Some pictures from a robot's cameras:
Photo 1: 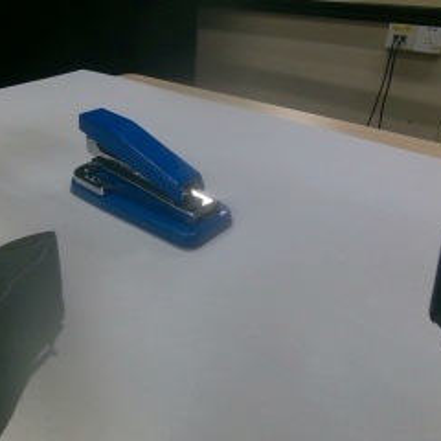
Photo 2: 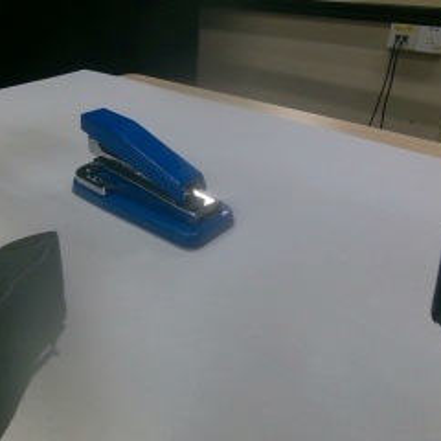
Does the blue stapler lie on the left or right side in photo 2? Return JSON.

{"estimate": "left"}

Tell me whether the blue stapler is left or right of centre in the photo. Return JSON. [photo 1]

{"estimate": "left"}

